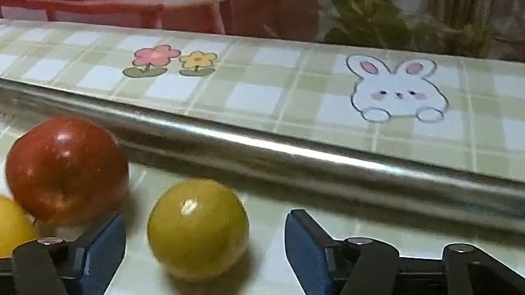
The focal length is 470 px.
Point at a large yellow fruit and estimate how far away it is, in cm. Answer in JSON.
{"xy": [199, 224], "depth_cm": 20.5}
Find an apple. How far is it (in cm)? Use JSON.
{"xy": [68, 168], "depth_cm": 23.5}
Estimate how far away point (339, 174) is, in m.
0.237
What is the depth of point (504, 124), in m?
0.275
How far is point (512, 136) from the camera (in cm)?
26.5
